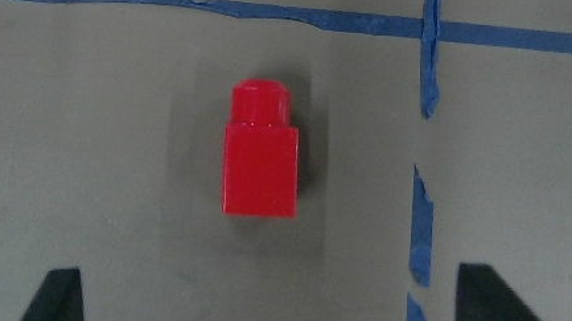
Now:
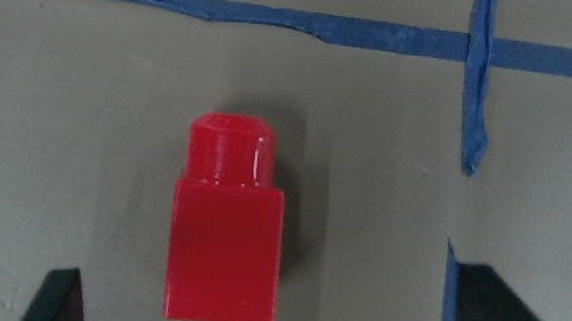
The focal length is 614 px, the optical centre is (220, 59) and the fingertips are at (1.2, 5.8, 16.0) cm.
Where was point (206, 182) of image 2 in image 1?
[245, 124]
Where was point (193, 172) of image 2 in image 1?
[235, 119]
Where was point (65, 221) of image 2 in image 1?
[147, 162]
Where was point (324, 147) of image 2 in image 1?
[323, 103]
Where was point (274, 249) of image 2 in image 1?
[293, 165]
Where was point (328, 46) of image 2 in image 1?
[323, 32]
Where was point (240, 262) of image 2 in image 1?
[271, 175]
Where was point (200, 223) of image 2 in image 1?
[243, 151]
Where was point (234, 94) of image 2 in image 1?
[259, 68]
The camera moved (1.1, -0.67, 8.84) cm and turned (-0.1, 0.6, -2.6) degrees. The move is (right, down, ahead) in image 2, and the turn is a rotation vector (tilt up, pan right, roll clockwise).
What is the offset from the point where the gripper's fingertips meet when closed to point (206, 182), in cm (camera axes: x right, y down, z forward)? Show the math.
Same point in image 1: (245, 124)
Lens distortion: small
Corrected for the turn = (245, 124) rotated by (0.1, -0.6, 2.6) degrees = (236, 124)
Parallax in y = 124 - 182 = -58 px
Pixels from centre = 124 - 59 = 65 px
Depth = (focal length · move down - pixels from centre · move ahead) / parallax = (614 · (-0.67) - 65 · 8.84) / (-58) = (-411.38 - 574.6) / (-58) = -985.98 / (-58) = 17.0 cm
Right of the camera = (x - centre x) · depth / focal length = (206 - 220) · 17.0 / 614 = -0.4 cm
Down from the camera = (y - centre y) · depth / focal length = (182 - 59) · 17.0 / 614 = 3.4 cm
From the fingertips = (right, down, depth) - fingertips = (-0.4, 3.4, 17.0) - (1.2, 5.8, 16.0) = (-1.6, -2.4, 1.0) cm
Between the fingers? no
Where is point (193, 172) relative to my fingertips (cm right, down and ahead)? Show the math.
Same point in image 1: (235, 119)
Lens distortion: small
Corrected for the turn = (235, 119) rotated by (0.1, -0.6, 2.6) degrees = (226, 118)
Parallax in y = 118 - 172 = -54 px
Pixels from centre = 118 - 59 = 59 px
Depth = (focal length · move down - pixels from centre · move ahead) / parallax = (614 · (-0.67) - 59 · 8.84) / (-54) = (-411.38 - 521.56) / (-54) = -932.94 / (-54) = 17.3 cm
Right of the camera = (x - centre x) · depth / focal length = (193 - 220) · 17.3 / 614 = -0.8 cm
Down from the camera = (y - centre y) · depth / focal length = (172 - 59) · 17.3 / 614 = 3.2 cm
From the fingertips = (right, down, depth) - fingertips = (-0.8, 3.2, 17.3) - (1.2, 5.8, 16.0) = (-2.0, -2.6, 1.3) cm
Between the fingers? no
